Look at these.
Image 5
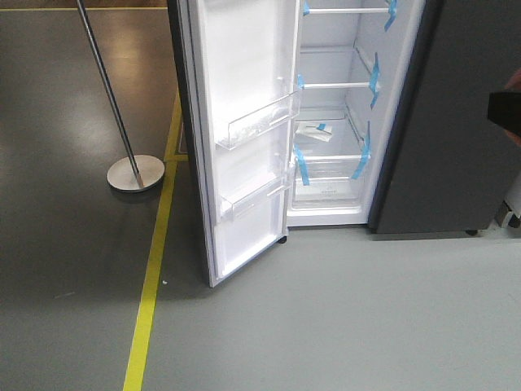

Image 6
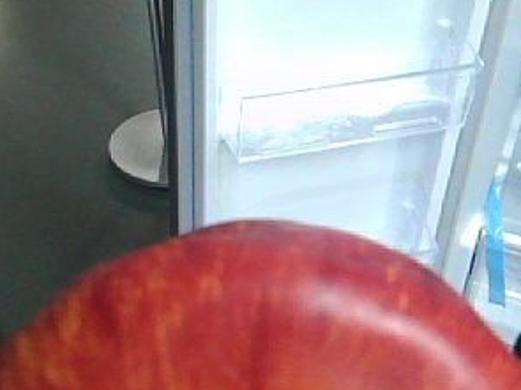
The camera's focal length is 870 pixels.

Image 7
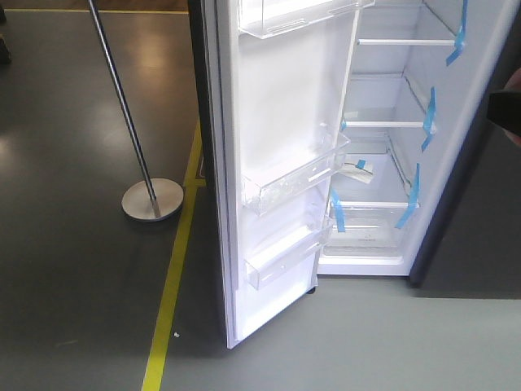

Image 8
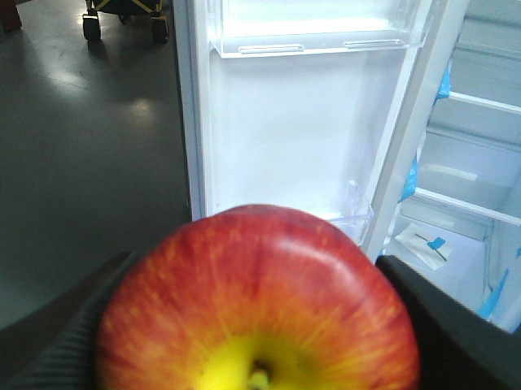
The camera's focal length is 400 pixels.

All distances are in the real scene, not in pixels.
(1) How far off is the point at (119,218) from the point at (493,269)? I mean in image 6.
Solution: 2.7 feet.
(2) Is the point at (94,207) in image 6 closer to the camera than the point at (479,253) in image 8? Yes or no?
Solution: No.
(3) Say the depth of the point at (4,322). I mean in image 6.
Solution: 5.2 feet.
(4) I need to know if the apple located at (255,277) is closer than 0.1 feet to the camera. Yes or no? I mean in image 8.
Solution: No.
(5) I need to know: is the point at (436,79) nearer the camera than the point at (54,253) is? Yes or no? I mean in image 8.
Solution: Yes.
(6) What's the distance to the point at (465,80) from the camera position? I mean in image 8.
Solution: 3.6 feet.
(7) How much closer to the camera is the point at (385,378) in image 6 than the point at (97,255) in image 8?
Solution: 4.9 feet.
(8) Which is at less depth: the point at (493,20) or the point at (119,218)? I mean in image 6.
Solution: The point at (493,20).
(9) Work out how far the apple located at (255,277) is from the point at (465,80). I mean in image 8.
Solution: 3.9 feet.
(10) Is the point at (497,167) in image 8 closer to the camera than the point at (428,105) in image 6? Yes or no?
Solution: No.
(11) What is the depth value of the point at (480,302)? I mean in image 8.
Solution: 3.5 feet.
